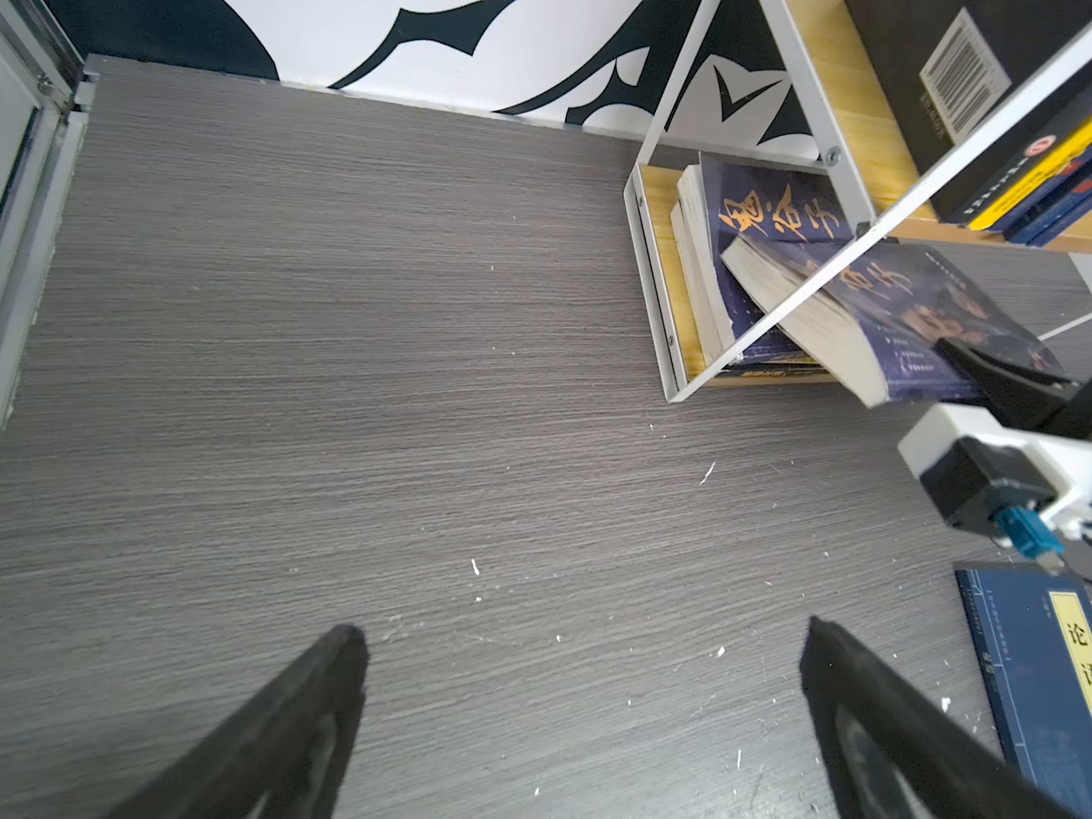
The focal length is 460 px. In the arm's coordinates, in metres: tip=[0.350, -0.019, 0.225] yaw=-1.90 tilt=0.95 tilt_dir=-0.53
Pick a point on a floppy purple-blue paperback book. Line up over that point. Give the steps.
Floppy purple-blue paperback book: at (902, 312)
Where the gripper would land: (485, 638)
Gap right in the picture ≈ 0.235 m
Gap up in the picture ≈ 0.173 m
Picture right, in the arm's axes = (cos(yaw), sin(yaw)) = (cos(-1.90), sin(-1.90)) = (-0.323, -0.946)
Picture up, in the arm's axes = (-sin(yaw), cos(yaw)) = (0.946, -0.323)
Move = gap right * picture right + gap up * picture up = 0.235 * (-0.323, -0.946) + 0.173 * (0.946, -0.323) = (0.088, -0.278) m
Target = tip + move = (0.350, -0.019) + (0.088, -0.278) = (0.438, -0.297) m
Length of the move = sqrt(0.088^2 + (-0.278)^2) = 0.292 m
Lined up already (within 0.02 m)? 0.292 >= 0.02, so no
